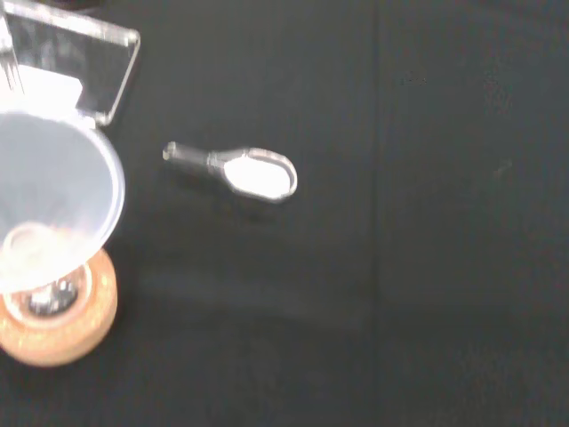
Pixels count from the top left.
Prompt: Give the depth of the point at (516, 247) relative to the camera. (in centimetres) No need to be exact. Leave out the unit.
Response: 48

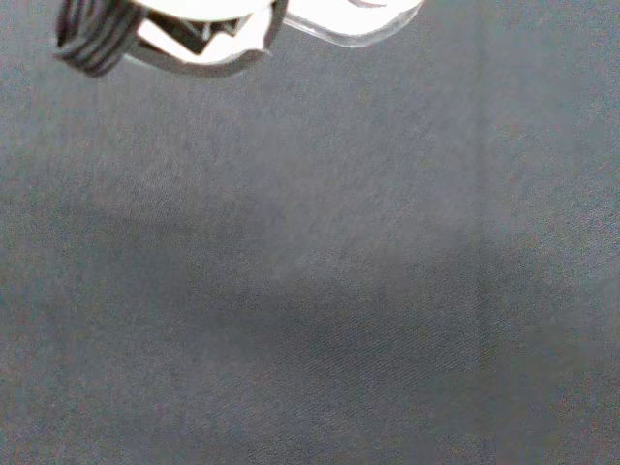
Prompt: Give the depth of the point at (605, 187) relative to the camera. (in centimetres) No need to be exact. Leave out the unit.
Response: 23

